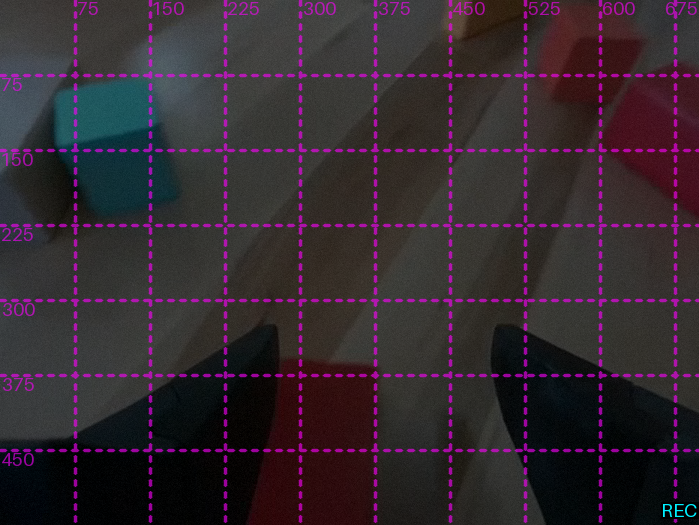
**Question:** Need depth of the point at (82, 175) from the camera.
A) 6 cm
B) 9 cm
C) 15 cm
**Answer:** C

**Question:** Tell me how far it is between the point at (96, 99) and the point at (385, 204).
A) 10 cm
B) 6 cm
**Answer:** A

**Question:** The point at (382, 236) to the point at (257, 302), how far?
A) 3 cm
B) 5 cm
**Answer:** B

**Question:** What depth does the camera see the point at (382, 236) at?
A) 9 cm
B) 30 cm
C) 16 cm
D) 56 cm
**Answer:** C

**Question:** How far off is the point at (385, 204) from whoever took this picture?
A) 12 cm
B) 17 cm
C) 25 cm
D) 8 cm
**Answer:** B

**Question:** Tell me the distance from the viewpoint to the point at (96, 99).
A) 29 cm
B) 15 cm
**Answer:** B

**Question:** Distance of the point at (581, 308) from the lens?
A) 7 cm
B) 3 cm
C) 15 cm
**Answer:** C

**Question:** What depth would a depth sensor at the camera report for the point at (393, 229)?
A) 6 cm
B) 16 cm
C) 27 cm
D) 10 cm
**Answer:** B

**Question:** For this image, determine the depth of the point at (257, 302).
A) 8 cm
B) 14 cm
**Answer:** B

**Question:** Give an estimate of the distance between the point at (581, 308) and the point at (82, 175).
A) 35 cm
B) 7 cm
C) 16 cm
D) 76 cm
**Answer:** C

